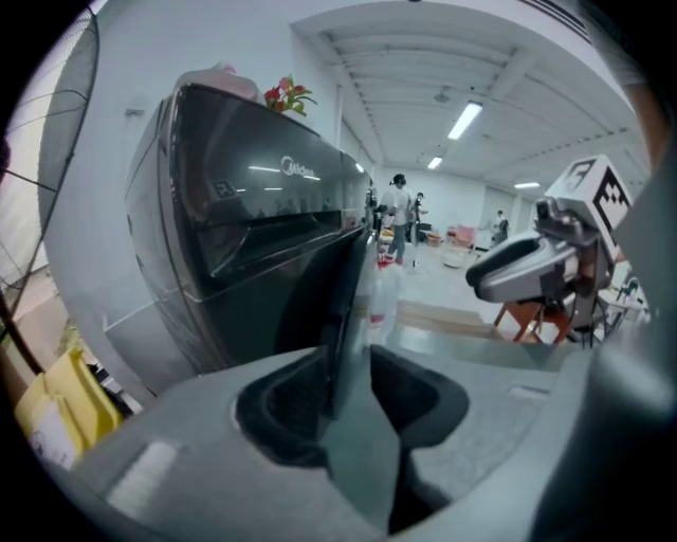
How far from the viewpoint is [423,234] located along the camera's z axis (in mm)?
4256

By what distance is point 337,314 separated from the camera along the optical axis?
0.673 feet

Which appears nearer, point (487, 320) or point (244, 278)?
point (244, 278)

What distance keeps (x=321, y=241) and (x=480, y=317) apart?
1.93 m

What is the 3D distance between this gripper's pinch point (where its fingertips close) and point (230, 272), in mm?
100

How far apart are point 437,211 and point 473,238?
1.39 metres

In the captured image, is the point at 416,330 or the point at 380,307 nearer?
the point at 380,307

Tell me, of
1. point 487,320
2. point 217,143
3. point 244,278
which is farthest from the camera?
point 487,320

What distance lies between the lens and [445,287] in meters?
2.10

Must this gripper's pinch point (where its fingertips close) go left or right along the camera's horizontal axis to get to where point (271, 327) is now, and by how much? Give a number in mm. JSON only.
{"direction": "left", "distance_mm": 78}

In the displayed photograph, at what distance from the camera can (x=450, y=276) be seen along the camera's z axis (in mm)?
2494

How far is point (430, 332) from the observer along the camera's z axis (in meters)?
1.12

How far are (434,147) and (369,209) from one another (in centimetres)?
434.7

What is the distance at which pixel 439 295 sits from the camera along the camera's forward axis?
1885mm

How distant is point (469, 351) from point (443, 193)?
4.98 m

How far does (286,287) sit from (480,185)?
6.30m

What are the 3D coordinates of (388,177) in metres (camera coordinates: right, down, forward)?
(1.431, -2.907, 4.536)

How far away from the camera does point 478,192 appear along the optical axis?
3860 mm

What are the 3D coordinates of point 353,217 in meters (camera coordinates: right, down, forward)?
(0.020, -0.098, 0.295)

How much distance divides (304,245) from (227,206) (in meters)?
0.09

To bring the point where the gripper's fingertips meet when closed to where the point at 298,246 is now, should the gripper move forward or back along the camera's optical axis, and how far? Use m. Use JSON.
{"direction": "forward", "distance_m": 0.051}

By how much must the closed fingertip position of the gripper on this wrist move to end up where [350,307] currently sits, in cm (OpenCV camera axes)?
(0.2, -0.2, 10.0)

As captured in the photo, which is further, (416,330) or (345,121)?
(345,121)

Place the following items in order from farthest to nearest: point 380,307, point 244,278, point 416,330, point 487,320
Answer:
point 487,320, point 416,330, point 380,307, point 244,278

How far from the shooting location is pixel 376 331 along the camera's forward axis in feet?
2.54

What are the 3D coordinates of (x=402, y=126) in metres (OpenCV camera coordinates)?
(1.187, -2.874, 2.460)

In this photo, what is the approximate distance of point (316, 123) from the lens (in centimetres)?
123.1
